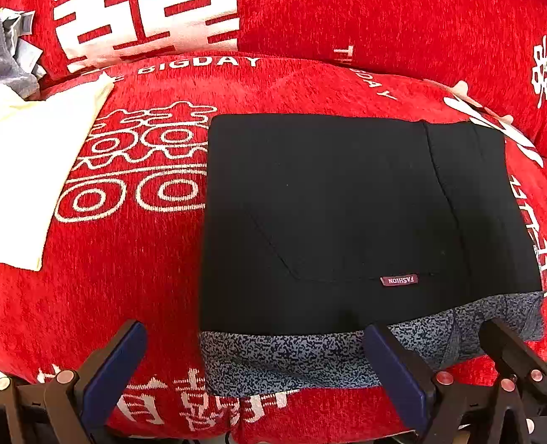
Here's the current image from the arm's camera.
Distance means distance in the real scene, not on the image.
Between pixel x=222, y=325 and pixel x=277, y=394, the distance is 9 centimetres.
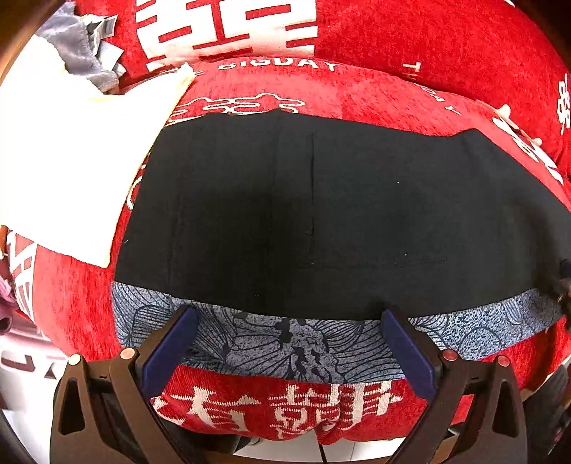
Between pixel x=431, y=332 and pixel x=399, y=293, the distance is 3 centimetres.
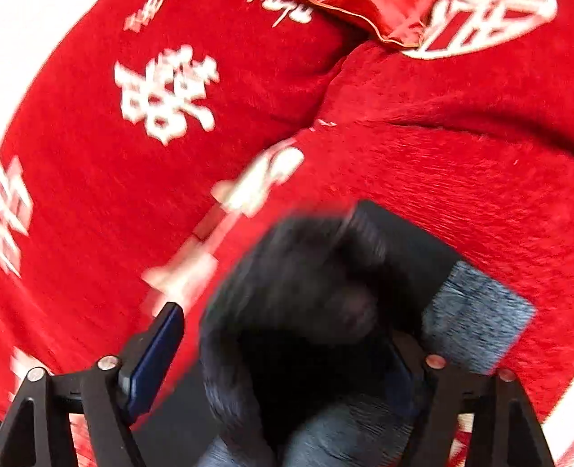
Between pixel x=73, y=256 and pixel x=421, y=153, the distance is 53 centimetres.
